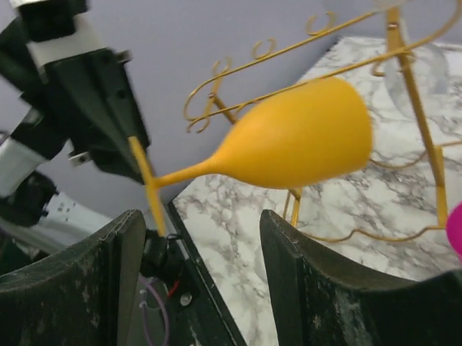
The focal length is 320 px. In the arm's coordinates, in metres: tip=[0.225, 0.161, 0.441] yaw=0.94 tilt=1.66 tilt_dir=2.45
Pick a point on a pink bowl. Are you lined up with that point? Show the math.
Pink bowl: pixel (459, 221)
Spot straight below the gripper: below the picture
Offset right in the picture ≈ 0.132 m
Offset up in the picture ≈ 0.110 m
Picture right, in the arm's axes = (cos(yaw), sin(yaw)) = (cos(0.94), sin(0.94)) = (0.590, 0.808)
Picture up, in the arm's axes = (-sin(yaw), cos(yaw)) = (-0.808, 0.590)
Move = offset right * picture right + offset up * picture up = 0.132 * (0.590, 0.808) + 0.110 * (-0.808, 0.590) = (-0.011, 0.172) m
New position = tip + move = (0.225, 0.161) + (-0.011, 0.172) = (0.214, 0.333) m
Distance to move = sqrt((-0.011)^2 + 0.172^2) = 0.172 m
Lined up (within 0.02 m)? 0.172 >= 0.02, so no
